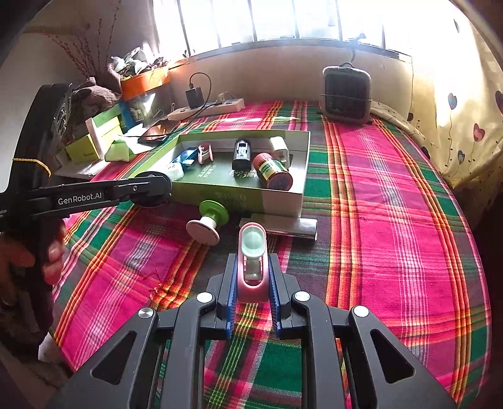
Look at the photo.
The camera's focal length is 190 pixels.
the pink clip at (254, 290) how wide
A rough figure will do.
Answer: 18 mm.
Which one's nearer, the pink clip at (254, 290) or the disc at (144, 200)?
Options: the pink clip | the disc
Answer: the pink clip
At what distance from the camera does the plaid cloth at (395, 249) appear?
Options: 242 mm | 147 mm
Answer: 147 mm
